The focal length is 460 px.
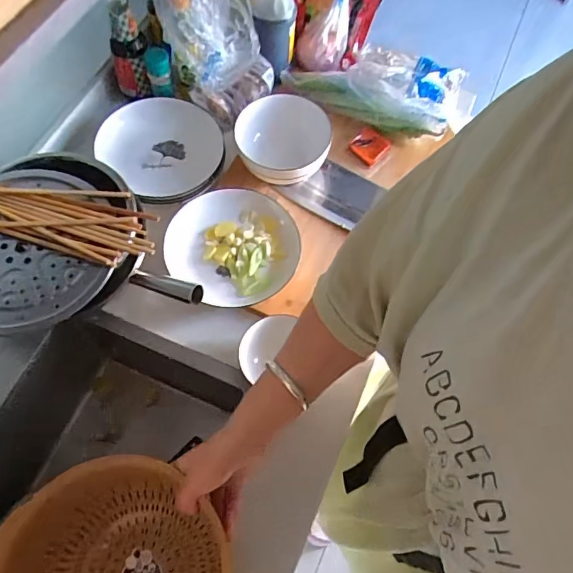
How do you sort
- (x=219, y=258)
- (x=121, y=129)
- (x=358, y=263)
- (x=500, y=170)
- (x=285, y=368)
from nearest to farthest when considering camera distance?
(x=500, y=170) → (x=358, y=263) → (x=285, y=368) → (x=219, y=258) → (x=121, y=129)

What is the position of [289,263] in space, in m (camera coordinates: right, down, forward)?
(0.005, -0.034, 0.714)

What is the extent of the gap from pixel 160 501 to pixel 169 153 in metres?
0.568

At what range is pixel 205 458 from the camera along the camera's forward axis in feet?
1.383

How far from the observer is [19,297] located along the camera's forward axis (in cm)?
58.9

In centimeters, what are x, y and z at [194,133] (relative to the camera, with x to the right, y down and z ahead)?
(-16.4, -27.3, 83.5)

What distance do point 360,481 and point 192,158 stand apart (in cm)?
59.7

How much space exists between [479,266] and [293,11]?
0.753 m

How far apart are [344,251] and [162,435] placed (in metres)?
0.633

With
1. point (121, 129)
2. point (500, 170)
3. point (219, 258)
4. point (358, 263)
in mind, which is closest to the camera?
point (500, 170)

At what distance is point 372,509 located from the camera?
23.03 inches

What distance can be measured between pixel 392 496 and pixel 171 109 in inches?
28.15

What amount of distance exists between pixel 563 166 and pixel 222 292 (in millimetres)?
520

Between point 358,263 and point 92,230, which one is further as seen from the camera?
point 92,230

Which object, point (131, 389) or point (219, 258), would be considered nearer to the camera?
point (219, 258)

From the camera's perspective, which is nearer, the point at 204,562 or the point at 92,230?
the point at 204,562

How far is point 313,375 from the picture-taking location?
45.8 cm

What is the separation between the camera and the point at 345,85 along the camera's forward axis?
86.7cm

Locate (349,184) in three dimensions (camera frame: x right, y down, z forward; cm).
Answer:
(11.2, -18.1, 83.1)

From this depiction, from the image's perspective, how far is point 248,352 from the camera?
63.7cm

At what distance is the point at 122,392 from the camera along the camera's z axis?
865mm

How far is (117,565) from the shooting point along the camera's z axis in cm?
50.4

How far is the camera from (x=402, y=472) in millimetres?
485
